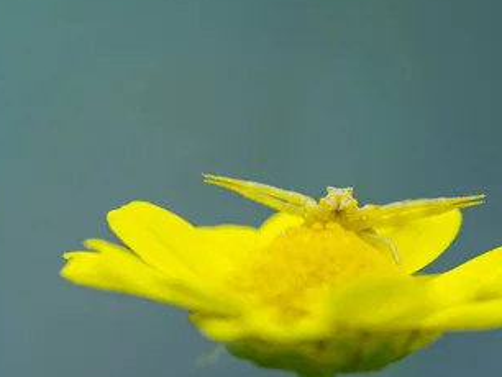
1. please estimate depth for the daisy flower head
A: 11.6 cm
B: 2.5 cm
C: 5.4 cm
A: 11.6 cm
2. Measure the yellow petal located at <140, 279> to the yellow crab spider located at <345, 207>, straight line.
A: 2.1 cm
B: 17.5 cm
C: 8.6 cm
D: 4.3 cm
A: 2.1 cm
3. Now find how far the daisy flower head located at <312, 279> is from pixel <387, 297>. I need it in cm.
1.2 cm
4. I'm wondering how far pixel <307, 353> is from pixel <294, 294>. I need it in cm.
0.7 cm
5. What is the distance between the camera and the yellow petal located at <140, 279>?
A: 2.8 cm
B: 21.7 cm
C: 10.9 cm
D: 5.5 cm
C: 10.9 cm
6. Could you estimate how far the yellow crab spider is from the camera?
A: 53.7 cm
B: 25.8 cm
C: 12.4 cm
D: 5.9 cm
C: 12.4 cm
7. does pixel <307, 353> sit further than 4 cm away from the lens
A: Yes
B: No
A: Yes
